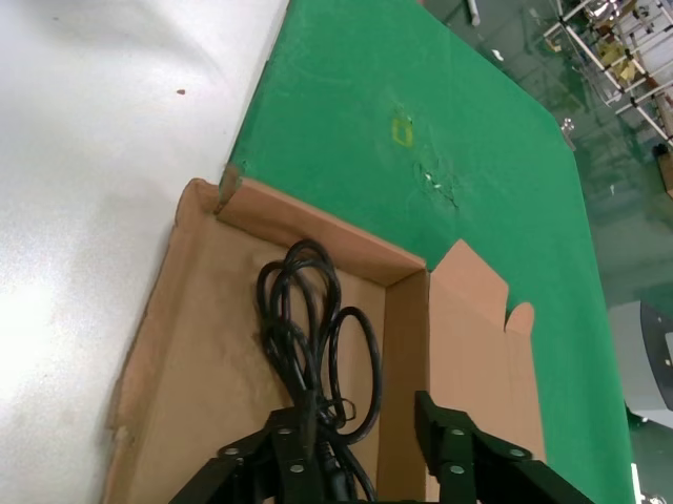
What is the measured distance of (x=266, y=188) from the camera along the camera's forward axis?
28.5 centimetres

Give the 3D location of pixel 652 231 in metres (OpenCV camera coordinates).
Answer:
(2.536, -0.186, 3.293)

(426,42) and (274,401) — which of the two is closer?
(274,401)

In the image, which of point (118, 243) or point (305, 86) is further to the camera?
point (305, 86)

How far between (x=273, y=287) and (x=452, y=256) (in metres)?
0.173

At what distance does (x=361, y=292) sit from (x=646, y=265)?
344.6 cm

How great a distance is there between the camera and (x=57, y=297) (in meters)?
0.246

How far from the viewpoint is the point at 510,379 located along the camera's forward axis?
1.450ft

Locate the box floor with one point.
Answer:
(200, 347)

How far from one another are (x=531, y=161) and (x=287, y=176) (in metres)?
0.474

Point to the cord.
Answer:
(306, 316)

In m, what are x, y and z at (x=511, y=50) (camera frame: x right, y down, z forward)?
(1.320, -1.557, 3.117)

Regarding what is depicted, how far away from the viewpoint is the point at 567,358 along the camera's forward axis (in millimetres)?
525

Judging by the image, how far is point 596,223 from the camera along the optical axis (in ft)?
9.229

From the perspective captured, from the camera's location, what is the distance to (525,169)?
64.6 cm

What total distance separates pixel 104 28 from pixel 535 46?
12.777 feet

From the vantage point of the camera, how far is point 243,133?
36.2 cm

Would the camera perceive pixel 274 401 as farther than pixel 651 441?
No

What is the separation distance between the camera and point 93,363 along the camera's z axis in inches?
9.59
